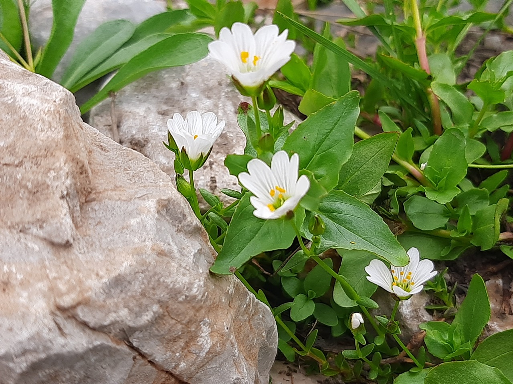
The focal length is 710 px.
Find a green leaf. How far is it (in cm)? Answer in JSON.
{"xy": [351, 59], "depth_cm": 19.6}
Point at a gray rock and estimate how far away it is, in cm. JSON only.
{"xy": [179, 99], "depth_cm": 21.5}
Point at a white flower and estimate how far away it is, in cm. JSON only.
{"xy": [251, 52], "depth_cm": 15.2}
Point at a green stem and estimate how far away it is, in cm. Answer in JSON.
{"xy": [399, 161], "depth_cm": 19.5}
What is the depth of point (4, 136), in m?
0.150
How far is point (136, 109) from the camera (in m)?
0.210
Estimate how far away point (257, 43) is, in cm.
15.2
